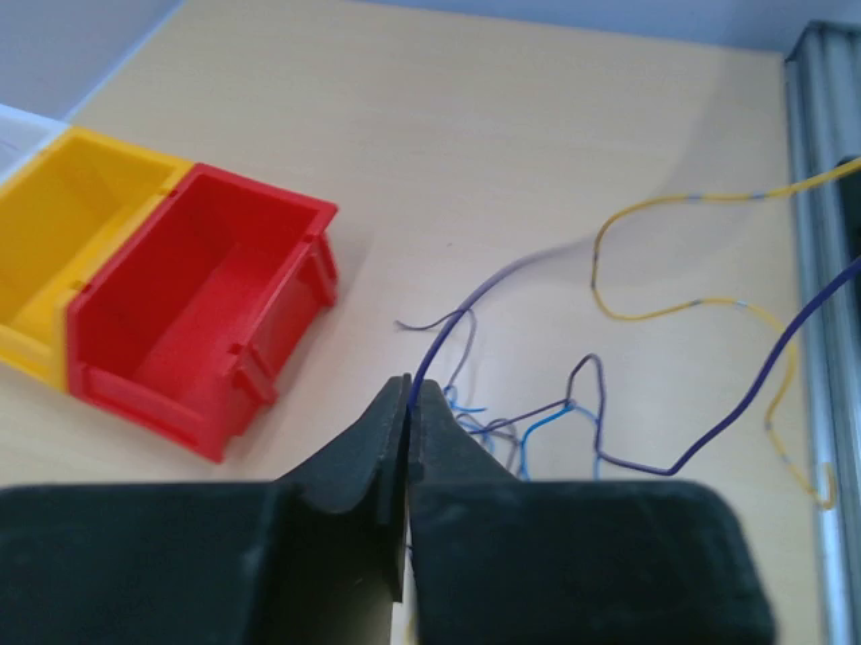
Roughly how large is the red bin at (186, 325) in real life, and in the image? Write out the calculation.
Physical size: about 18.1 cm
Edge pixels: (131, 420), (273, 187)
Size in pixels = sqrt((273 - 131)^2 + (420 - 187)^2) = 273 px
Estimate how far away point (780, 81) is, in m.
0.540
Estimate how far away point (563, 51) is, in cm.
57.9
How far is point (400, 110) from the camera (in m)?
0.533
